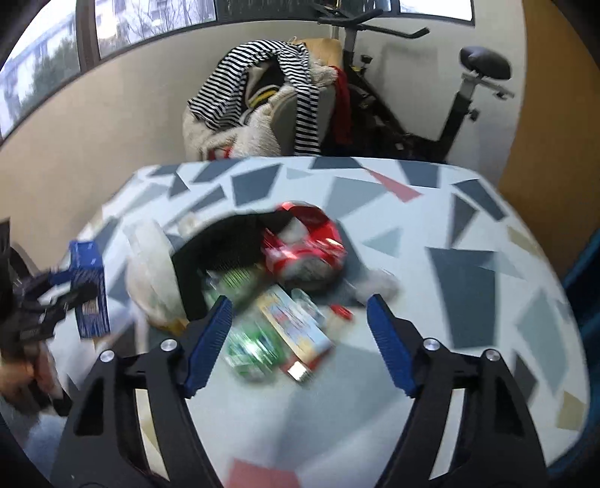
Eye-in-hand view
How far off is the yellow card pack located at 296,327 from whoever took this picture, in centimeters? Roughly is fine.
19
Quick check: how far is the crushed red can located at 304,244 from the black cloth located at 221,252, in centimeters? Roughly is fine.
8
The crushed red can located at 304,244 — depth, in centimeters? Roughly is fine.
22
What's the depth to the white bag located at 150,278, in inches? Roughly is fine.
7
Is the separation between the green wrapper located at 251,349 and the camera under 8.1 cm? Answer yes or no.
no
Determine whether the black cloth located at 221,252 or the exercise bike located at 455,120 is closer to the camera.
black cloth
